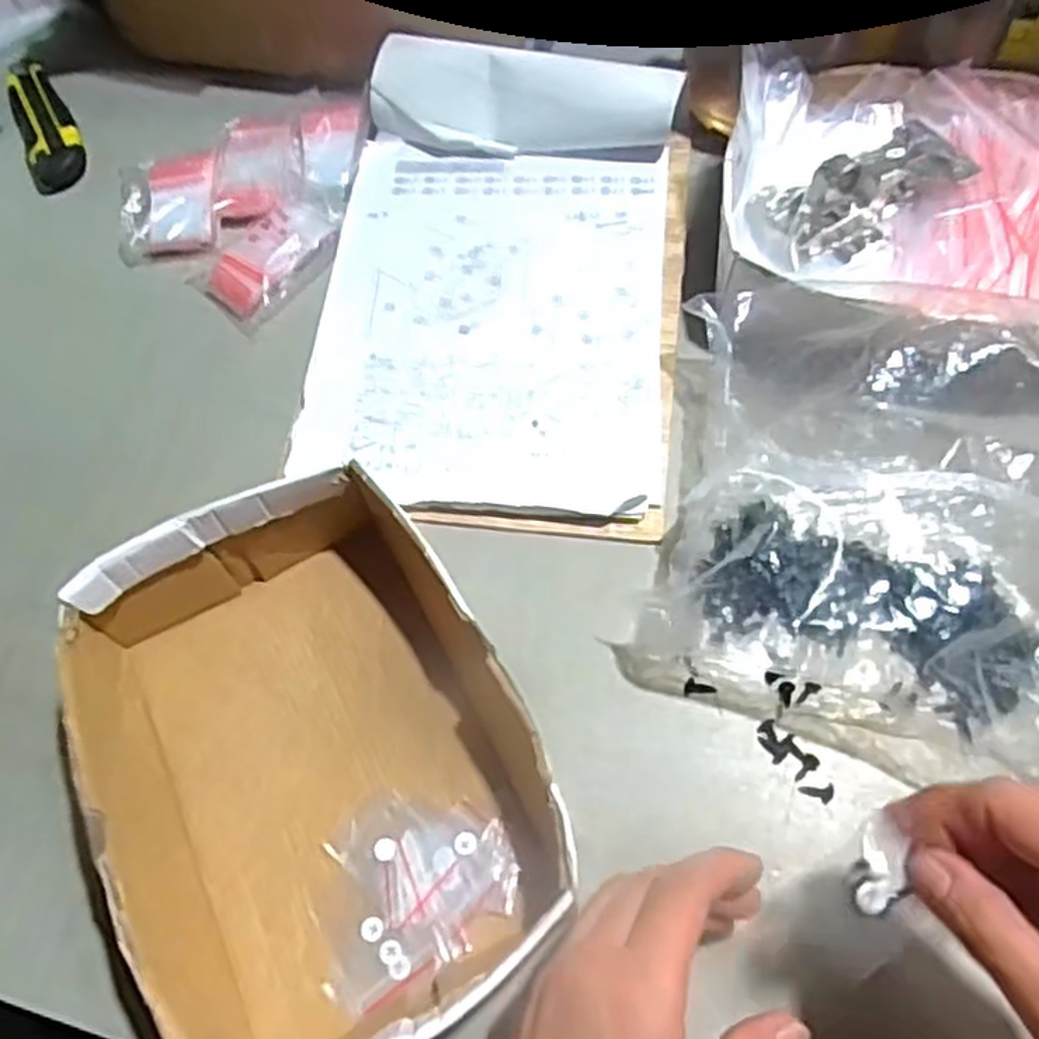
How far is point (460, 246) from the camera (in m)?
0.54
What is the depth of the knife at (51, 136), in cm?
65.5
